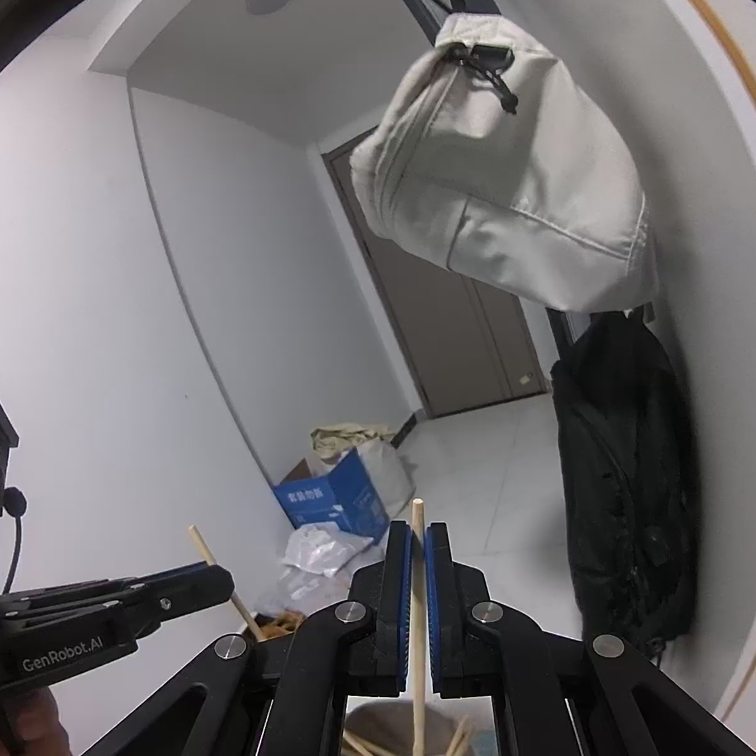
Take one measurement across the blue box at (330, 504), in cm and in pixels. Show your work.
Physical size ≈ 34.9 cm
Opposite edges: (292, 522), (372, 485)
Apparent size = √((372 - 292)² + (522 - 485)²) = 88 px
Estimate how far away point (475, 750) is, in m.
0.19
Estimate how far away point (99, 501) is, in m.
0.80
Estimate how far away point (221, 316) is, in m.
1.34
